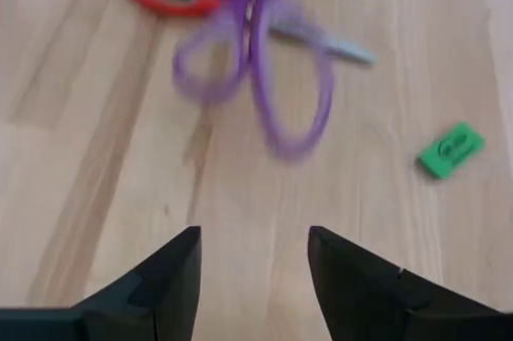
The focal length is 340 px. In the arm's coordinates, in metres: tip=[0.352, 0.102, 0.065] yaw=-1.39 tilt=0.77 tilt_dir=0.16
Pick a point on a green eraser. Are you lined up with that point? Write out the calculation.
Green eraser: at (461, 143)
Going straight down, the gripper lands at: (238, 272)
Offset right in the image ≈ 0.138 m
Offset up in the image ≈ 0.075 m
Image right, in the arm's axes = (cos(yaw), sin(yaw)) = (cos(-1.39), sin(-1.39)) = (0.180, -0.984)
Image up, in the arm's axes = (-sin(yaw), cos(yaw)) = (0.984, 0.180)
Move = offset right · image right + offset up · image up = 0.138 · (0.180, -0.984) + 0.075 · (0.984, 0.180) = (0.099, -0.122) m
Target = tip + move = (0.352, 0.102) + (0.099, -0.122) = (0.451, -0.020) m
Length of the move = √(0.099² + (-0.122)²) = 0.157 m
Lined up (within 0.02 m)? 0.157 ≥ 0.02, so no
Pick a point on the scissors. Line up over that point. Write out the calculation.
Scissors: at (202, 90)
Going straight down, the gripper lands at: (238, 272)
Offset right in the image ≈ -0.022 m
Offset up in the image ≈ 0.115 m
Image right, in the arm's axes = (cos(yaw), sin(yaw)) = (cos(-1.39), sin(-1.39)) = (0.180, -0.984)
Image up, in the arm's axes = (-sin(yaw), cos(yaw)) = (0.984, 0.180)
Move = offset right · image right + offset up · image up = -0.022 · (0.180, -0.984) + 0.115 · (0.984, 0.180) = (0.109, 0.042) m
Target = tip + move = (0.352, 0.102) + (0.109, 0.042) = (0.461, 0.144) m
Length of the move = √(0.109² + 0.042²) = 0.117 m
Lined up to begin with (within 0.02 m)? 0.117 ≥ 0.02, so no
